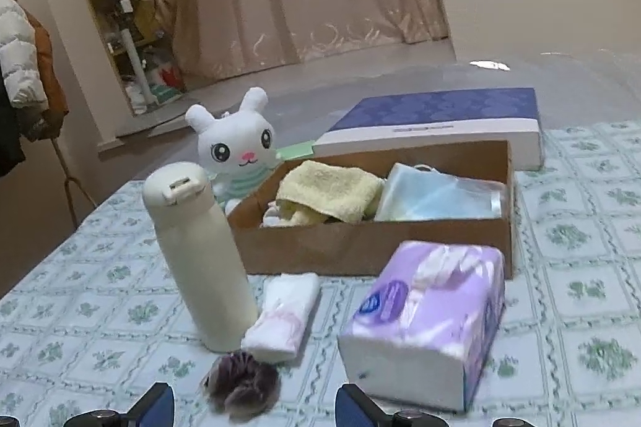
**On the image's horizontal axis, does the white bunny plush fall left or right of the purple tissue pack?
(A) left
(B) right**
A

**From where the camera sits, is the cardboard box near (329, 249) closer or farther than the purple tissue pack?
(A) farther
(B) closer**
A

**From the white bunny plush near (236, 146) to the cardboard box near (329, 249): what is the 3D move in camera-relative left/right, up/down and forward/back?
(A) left: 10.5 centimeters / down: 16.4 centimeters / back: 17.2 centimeters
(B) right: 10.5 centimeters / up: 16.4 centimeters / back: 17.2 centimeters
(C) left: 10.5 centimeters / up: 16.4 centimeters / back: 17.2 centimeters
(D) right: 10.5 centimeters / down: 16.4 centimeters / back: 17.2 centimeters**
D

**Does the purple tissue pack lie farther from the camera than the yellow towel near (347, 194), or closer to it?
(A) farther
(B) closer**
B

**Direction in the image for moving the purple tissue pack to the white bunny plush? Select up or down.
(A) up
(B) down**
A

**Tell me whether the purple tissue pack needs to go down or up in the image to reach the yellow towel near (347, 194).
(A) up
(B) down**
A

